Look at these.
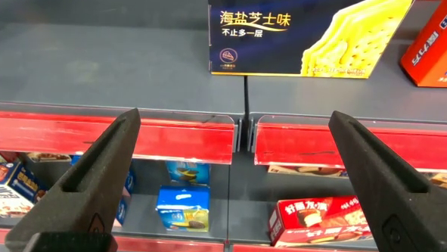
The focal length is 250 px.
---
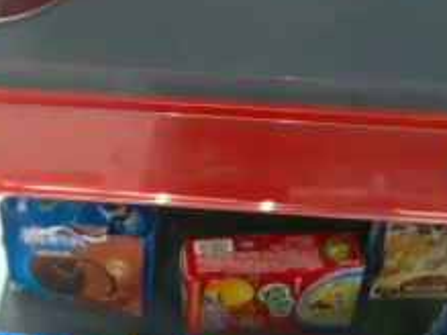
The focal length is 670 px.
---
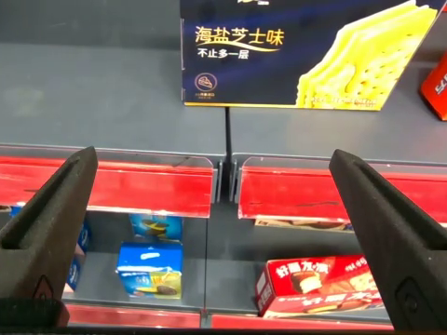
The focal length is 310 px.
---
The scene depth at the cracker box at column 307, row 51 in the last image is 217 mm.
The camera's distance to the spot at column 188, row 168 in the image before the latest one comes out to 233 mm.
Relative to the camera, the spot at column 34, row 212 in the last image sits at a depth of 80 mm.
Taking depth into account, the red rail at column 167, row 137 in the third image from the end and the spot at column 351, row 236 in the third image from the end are 468 mm apart.
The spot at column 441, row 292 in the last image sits 73 mm from the camera.
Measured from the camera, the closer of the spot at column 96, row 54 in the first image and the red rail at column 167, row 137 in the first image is the red rail at column 167, row 137 in the first image.
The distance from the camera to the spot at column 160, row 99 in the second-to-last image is 226 mm.
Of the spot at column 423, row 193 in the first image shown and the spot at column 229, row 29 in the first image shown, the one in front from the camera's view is the spot at column 423, row 193 in the first image shown.
